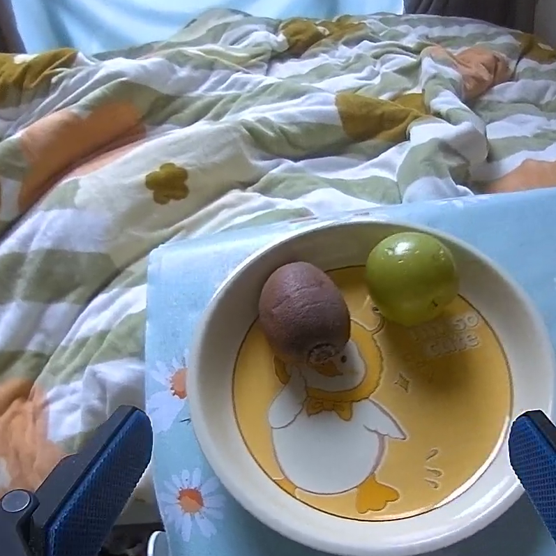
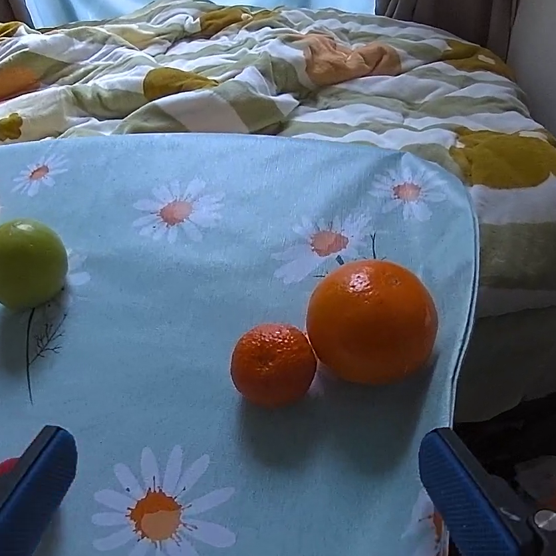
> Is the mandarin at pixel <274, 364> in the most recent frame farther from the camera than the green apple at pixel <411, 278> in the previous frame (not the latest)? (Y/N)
N
